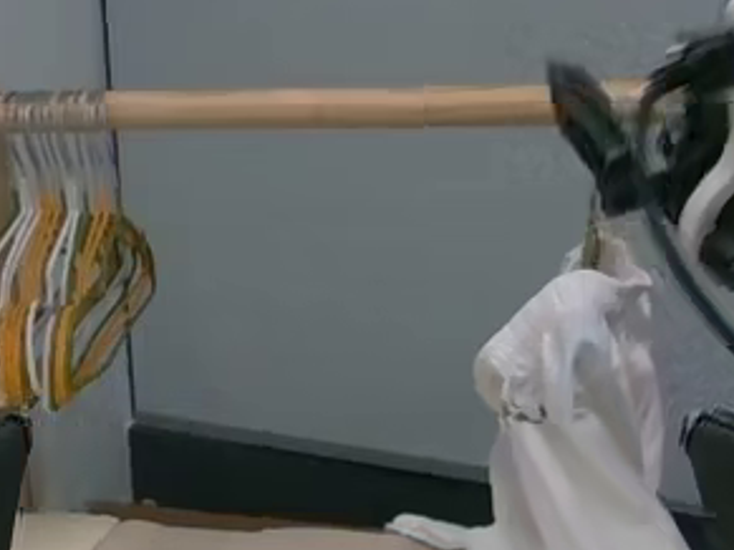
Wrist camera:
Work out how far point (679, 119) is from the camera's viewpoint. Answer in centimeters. 41.5
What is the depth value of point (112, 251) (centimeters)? 77.8
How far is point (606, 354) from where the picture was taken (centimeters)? 55.9
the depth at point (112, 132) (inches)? 30.1
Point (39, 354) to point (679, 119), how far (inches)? 17.0
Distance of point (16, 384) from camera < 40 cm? no
